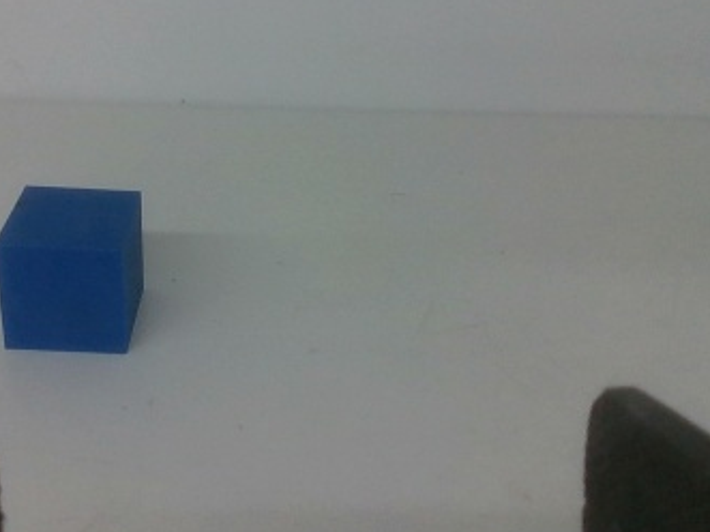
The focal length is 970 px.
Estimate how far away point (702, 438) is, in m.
0.100
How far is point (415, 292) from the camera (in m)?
0.461
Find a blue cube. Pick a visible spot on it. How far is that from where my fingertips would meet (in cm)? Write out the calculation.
Where the fingertips would meet: pixel (309, 461), depth ≈ 11.9 cm
Blue cube: pixel (69, 247), depth ≈ 38.4 cm
Ahead = object depth - fingertip depth = 38.4 - 11.9 = 26.5 cm
Right of the fingertips ≈ -8.6 cm
Down from the fingertips ≈ -2.1 cm
Total distance = √(ahead² + right² + down²) = √(26.5² + (-8.6)² + (-2.1)²) = 27.9 cm
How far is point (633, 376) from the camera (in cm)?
40.8
